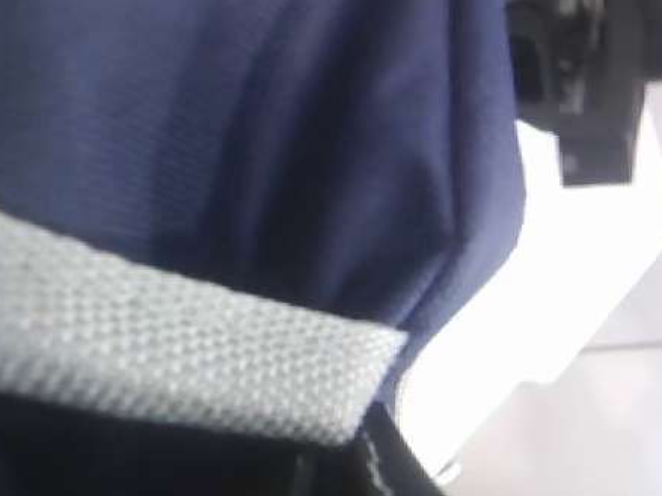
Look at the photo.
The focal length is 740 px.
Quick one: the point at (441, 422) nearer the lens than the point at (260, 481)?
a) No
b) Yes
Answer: a)
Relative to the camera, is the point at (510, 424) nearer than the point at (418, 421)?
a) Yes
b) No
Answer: b)
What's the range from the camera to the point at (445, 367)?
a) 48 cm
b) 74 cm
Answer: a)
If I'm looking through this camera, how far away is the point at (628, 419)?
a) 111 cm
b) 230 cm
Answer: a)
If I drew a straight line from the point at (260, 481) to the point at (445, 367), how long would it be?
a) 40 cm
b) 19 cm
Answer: a)
